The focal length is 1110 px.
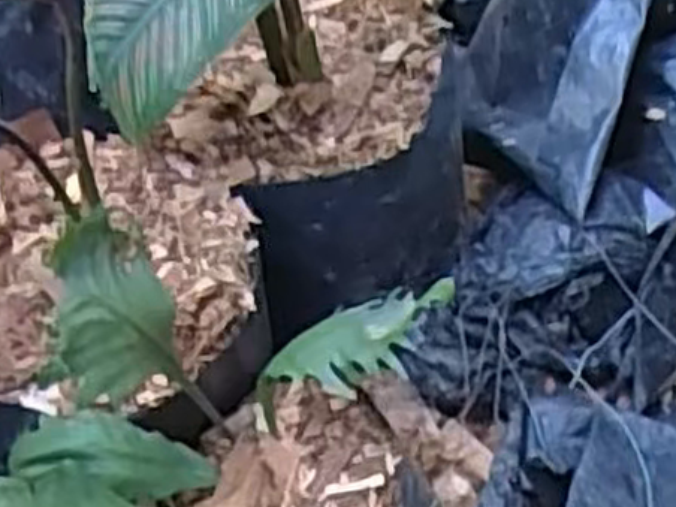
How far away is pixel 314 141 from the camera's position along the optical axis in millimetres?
541

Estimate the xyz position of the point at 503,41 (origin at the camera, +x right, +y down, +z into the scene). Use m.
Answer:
(0.097, -0.124, 0.644)

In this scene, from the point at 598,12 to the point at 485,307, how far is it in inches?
6.60

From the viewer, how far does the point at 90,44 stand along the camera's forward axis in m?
0.495

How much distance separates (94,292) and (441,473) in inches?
10.28

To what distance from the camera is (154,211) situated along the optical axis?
500 millimetres

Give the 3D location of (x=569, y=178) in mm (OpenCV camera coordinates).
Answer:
(122, -39, 578)

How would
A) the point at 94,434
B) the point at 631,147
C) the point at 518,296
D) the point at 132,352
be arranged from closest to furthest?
the point at 132,352 → the point at 94,434 → the point at 518,296 → the point at 631,147

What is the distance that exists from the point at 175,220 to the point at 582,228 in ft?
0.708

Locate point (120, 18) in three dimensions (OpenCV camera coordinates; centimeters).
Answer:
(-9.1, -9.8, 47.8)

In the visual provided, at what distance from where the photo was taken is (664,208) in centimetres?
59.7

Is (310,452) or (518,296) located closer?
(310,452)

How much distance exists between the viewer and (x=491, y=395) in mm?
590

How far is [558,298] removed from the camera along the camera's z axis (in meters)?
0.574

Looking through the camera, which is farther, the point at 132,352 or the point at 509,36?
the point at 509,36

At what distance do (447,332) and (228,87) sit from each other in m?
0.169

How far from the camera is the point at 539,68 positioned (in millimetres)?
620

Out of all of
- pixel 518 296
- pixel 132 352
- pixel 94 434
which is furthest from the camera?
pixel 518 296

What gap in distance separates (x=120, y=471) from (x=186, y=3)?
0.192m

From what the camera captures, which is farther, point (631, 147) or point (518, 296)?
point (631, 147)

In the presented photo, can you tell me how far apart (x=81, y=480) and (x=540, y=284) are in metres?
0.253

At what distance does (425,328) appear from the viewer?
22.86 inches

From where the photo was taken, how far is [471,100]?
67.1 cm
